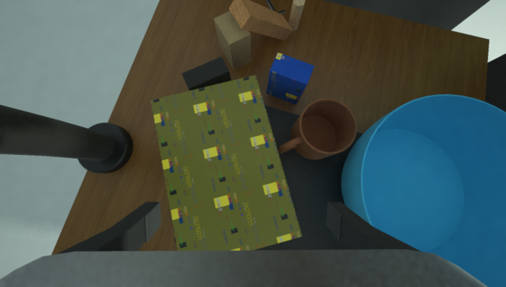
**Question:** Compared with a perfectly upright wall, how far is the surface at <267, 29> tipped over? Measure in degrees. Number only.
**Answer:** 0

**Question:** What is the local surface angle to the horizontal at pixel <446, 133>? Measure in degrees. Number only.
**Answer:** 74

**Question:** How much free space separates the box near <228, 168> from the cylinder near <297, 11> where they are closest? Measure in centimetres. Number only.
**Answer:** 16

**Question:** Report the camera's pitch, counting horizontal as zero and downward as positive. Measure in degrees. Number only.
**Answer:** 79

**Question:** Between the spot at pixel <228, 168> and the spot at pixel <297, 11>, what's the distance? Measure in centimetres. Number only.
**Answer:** 31

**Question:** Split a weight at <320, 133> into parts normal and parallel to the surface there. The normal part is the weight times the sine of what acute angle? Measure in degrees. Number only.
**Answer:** 90

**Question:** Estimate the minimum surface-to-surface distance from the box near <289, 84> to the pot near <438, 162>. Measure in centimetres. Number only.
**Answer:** 11

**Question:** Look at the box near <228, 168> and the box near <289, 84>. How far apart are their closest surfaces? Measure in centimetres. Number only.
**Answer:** 2

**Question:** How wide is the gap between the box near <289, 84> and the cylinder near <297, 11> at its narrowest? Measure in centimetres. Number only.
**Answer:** 12

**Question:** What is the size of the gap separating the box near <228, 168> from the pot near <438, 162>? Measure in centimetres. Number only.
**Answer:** 8

